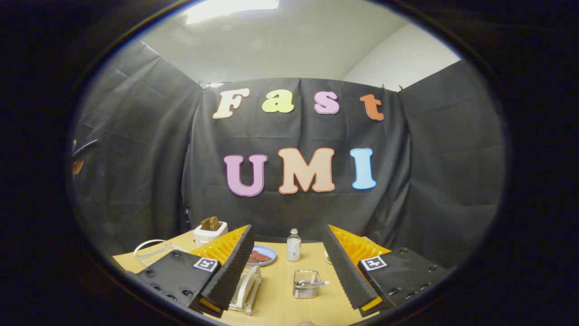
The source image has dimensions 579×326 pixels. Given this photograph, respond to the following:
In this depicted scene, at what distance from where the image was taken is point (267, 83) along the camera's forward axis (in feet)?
3.370

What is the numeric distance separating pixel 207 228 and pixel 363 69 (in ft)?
8.650

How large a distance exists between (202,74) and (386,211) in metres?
3.140

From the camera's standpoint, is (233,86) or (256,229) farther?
(233,86)

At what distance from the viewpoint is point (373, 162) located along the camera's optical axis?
0.898 metres

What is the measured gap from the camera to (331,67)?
187.1 cm

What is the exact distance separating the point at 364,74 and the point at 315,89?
4.223 ft

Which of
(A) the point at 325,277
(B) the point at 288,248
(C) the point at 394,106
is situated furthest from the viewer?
(C) the point at 394,106

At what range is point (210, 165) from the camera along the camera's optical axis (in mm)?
938

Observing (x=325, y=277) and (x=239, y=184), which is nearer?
(x=325, y=277)

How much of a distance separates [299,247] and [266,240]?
1.317 feet

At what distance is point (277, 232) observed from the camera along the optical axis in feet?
2.842

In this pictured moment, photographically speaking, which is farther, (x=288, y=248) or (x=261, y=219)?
(x=261, y=219)

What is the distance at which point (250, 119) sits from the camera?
38.54 inches

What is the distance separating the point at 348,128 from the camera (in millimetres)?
940

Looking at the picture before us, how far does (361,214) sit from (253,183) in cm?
73.7

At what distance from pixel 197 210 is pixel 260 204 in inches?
20.01

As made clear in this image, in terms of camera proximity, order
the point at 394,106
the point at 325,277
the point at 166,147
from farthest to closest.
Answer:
the point at 394,106 → the point at 166,147 → the point at 325,277

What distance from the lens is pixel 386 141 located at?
91.6 cm

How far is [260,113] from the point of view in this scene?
982 mm

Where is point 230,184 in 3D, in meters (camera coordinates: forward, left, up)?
(0.918, 0.412, -0.118)

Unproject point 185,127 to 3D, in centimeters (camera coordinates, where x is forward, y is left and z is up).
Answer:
(94.0, 87.3, 38.6)

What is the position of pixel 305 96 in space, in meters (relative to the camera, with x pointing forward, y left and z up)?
(0.991, -0.100, 0.624)
